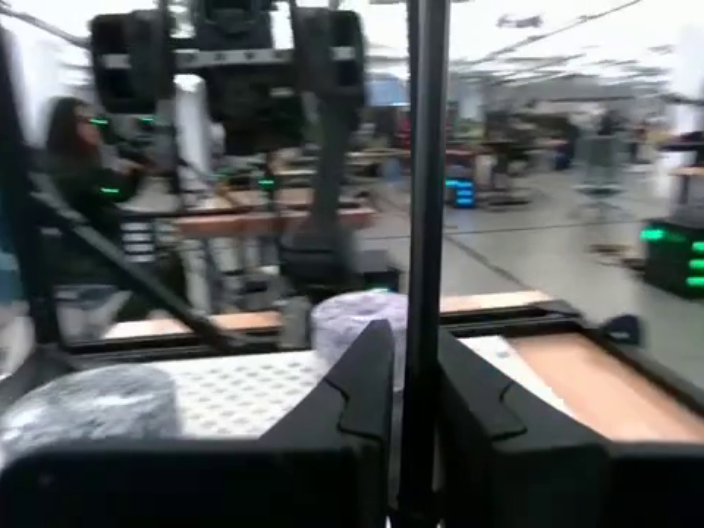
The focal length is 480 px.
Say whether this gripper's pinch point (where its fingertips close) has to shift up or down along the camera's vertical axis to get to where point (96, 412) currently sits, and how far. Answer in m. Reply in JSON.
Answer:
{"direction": "down", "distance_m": 0.036}

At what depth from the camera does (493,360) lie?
0.28 meters

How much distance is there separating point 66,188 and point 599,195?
17.524 ft

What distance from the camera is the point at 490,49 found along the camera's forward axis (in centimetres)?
522.4

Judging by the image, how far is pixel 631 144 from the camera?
5.19m

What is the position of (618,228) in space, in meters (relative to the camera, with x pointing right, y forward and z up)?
(2.660, 4.669, 0.359)

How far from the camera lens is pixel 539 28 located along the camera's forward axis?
5078 millimetres

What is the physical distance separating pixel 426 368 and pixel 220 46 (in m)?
0.33

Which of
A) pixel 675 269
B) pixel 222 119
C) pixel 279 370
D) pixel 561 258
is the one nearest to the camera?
pixel 279 370

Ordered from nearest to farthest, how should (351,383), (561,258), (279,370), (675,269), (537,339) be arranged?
(351,383) → (279,370) → (537,339) → (675,269) → (561,258)

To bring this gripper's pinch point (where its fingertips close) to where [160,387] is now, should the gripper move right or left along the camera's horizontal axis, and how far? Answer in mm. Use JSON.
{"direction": "left", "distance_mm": 90}

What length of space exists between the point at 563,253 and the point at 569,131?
1.92 m

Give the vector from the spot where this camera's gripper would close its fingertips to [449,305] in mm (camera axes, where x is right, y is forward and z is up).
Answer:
(146, 663, -50)

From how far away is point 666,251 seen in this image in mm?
3166

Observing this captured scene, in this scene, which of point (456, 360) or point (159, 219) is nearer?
point (456, 360)

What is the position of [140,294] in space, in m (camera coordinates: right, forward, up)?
(-0.275, 0.622, -0.039)

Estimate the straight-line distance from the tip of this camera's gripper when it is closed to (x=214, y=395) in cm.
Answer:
18.1

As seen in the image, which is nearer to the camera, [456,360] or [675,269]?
[456,360]

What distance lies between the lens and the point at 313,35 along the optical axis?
360 millimetres

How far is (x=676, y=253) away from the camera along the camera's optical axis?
308.8cm

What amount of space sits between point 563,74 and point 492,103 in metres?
0.81

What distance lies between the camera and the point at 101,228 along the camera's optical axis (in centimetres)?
192.9

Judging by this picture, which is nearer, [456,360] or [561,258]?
[456,360]

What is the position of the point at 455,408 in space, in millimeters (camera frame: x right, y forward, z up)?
(16, 72, -22)

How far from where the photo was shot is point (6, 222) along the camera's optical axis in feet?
1.86

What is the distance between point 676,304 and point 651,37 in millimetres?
3487

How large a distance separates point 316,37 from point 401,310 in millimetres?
227
